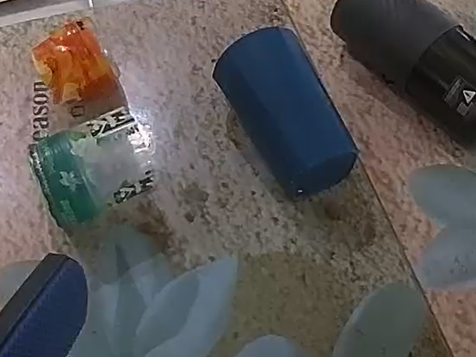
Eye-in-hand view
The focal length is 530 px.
If the black cylinder seen at <426, 58> were knocked directly away from the dark blue cup, would it slide toward the left or right edge of the picture?
a) left
b) right
b)
To line the orange bottle seen at <73, 67> up vertically with the black cylinder seen at <426, 58> in the picture, must the orange bottle seen at <73, 67> slide to the left?
a) yes
b) no
b)
Suppose the picture is spun 180°: on which side of the green-lidded jar does the dark blue cup land, left or right?
a) right
b) left
b)
Working up from the photo's lower edge, would the dark blue cup be met later than the orange bottle seen at <73, 67>?
a) no
b) yes
a)
